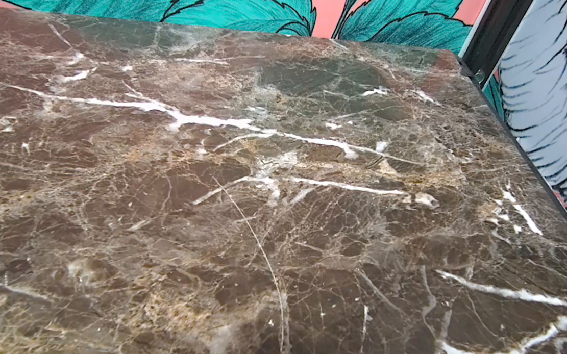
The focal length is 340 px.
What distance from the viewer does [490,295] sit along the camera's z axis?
0.19 metres

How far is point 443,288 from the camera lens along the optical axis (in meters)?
0.19

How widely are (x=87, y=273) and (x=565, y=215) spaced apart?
32.1 cm

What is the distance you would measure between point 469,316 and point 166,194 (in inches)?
7.57

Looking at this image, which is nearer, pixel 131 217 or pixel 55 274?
pixel 55 274

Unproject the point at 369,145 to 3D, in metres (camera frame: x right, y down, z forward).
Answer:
(0.069, -0.022, 0.276)

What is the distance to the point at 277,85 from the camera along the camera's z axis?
320 millimetres

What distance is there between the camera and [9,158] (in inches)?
8.86

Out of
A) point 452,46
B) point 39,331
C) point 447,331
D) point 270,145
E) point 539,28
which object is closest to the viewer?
point 39,331

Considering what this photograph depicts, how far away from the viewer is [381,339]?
169mm

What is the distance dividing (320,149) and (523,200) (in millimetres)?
157

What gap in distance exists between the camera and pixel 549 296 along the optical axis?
0.20 m

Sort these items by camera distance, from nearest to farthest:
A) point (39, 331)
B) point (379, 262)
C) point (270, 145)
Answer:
point (39, 331)
point (379, 262)
point (270, 145)

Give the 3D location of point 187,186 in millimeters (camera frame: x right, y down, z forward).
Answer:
(-62, 7, 225)

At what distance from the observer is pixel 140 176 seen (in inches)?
8.92

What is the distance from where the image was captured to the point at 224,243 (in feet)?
0.65

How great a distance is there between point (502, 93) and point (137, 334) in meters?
0.46

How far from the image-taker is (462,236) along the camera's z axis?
22.2 cm

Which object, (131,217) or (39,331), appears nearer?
(39,331)

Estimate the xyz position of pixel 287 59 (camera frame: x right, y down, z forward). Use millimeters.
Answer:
(5, -105, 352)

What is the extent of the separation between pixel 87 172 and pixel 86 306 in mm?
90

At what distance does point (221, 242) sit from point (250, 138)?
0.09 meters

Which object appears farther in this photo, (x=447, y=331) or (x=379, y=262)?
(x=379, y=262)
